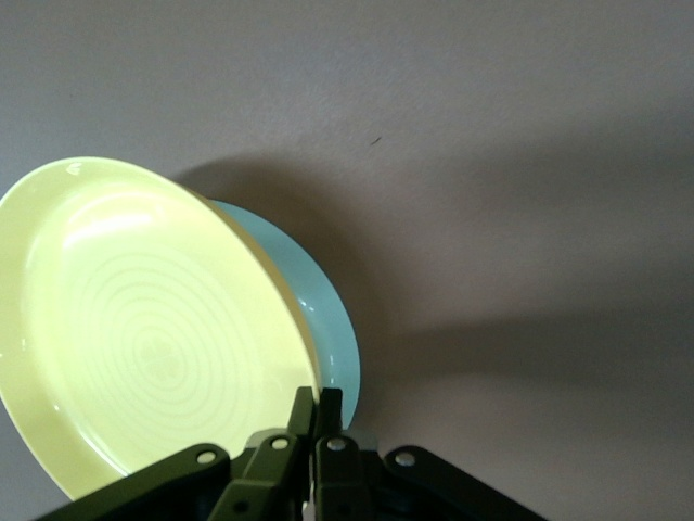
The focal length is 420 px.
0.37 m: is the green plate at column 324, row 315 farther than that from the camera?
no
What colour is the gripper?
The gripper is black.
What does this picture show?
It shows a pale yellow-green plate overlapping a light blue one on a plain grey surface, with a gripper at the bottom edge.
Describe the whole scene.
A shiny pale yellow-green plate with faint circular ridges sits on the left, partly covering a light blue plate behind it. A gripper with round metal fasteners reaches in from the bottom, close to the plates' edges. The rest of the view is a plain grey surface with soft dark shadows on the right.
